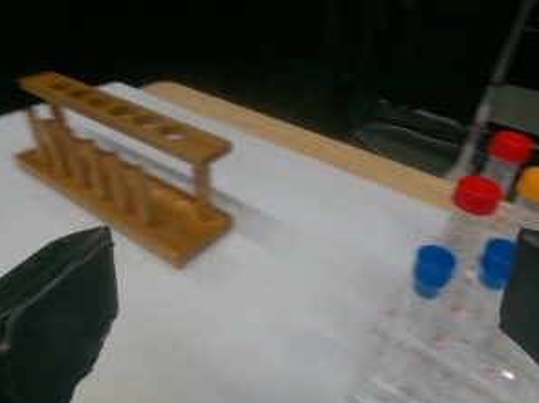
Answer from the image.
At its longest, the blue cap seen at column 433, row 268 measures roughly 2 centimetres.
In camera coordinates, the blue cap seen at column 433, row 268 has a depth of 17 centimetres.
